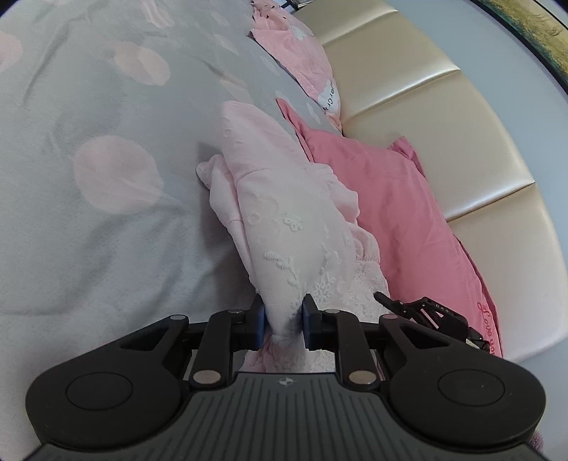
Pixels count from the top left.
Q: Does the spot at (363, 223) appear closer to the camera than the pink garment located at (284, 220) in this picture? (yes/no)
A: No
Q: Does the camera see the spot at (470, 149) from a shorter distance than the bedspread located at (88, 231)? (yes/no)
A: No
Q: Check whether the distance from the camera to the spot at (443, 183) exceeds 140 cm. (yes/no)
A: No
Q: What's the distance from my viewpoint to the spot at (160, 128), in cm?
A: Roughly 19 cm from the viewpoint.
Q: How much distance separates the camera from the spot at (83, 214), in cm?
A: Somewhere near 12 cm.
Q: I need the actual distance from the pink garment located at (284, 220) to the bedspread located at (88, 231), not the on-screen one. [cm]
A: roughly 11 cm
